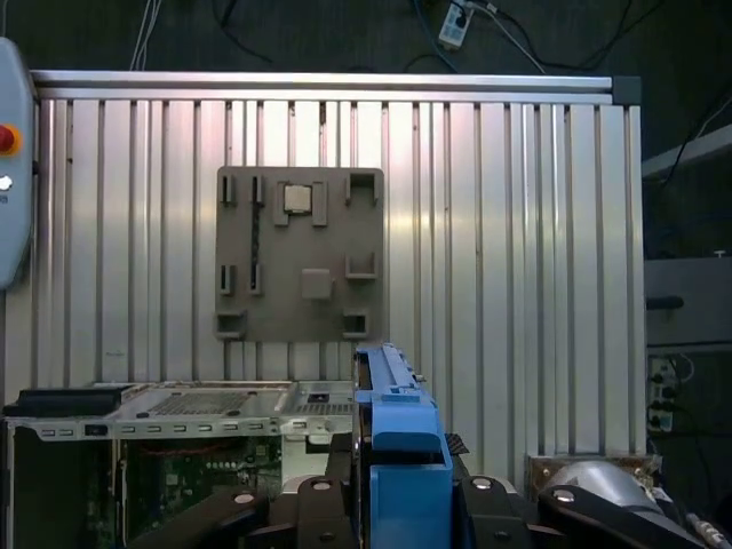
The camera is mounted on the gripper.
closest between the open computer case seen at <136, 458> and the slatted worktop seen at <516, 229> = the open computer case
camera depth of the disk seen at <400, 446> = 12.0 cm
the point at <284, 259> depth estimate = 56.3 cm
